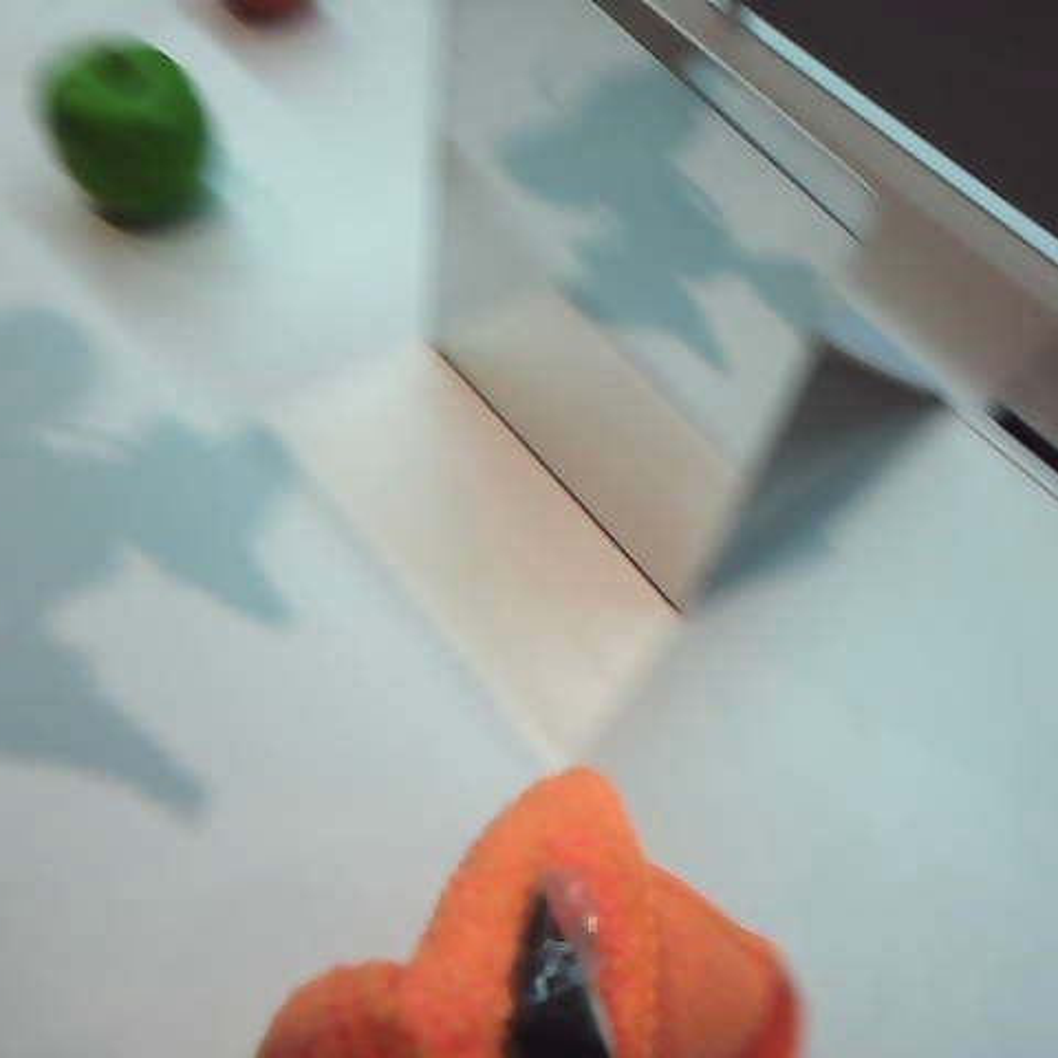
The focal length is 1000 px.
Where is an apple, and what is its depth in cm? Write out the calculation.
Position in the image: (128, 131)
Opposite edges: (63, 168), (201, 99)
Span in the image = sqrt((201 - 63)**2 + (168 - 99)**2) = 154 px
Actual span ~ 7.7 cm
Distance = focal length * actual span / span in the image = 1000 * 7.7 / 154 = 50.0 cm
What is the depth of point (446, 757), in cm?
42.2
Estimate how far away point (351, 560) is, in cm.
46.3
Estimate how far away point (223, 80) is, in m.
0.609
